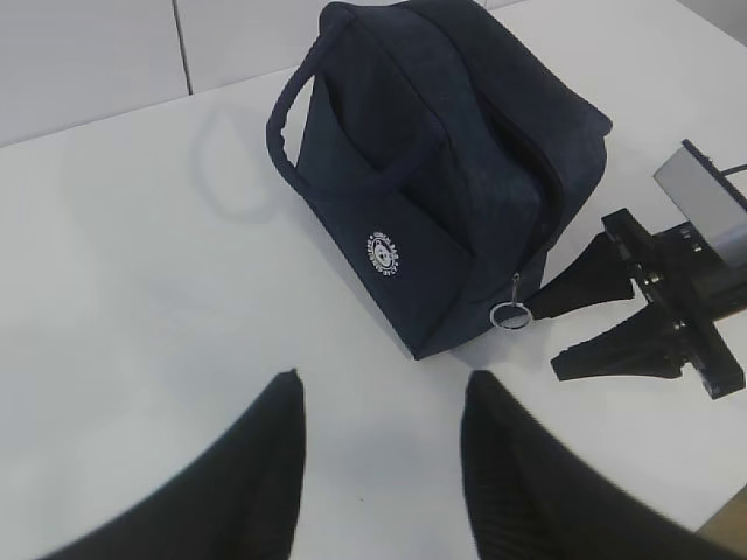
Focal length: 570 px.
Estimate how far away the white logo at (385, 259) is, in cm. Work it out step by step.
True size ≈ 3.4 cm
Edge pixels: (372, 233), (393, 275)
Size in pixels = √((393 − 372)² + (275 − 233)²) = 47 px
Distance = focal length × true size / size in pixels = 570 × 3.4 / 47 = 41.2 cm
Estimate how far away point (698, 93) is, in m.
0.678
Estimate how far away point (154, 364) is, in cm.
41.7
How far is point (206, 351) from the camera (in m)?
0.427
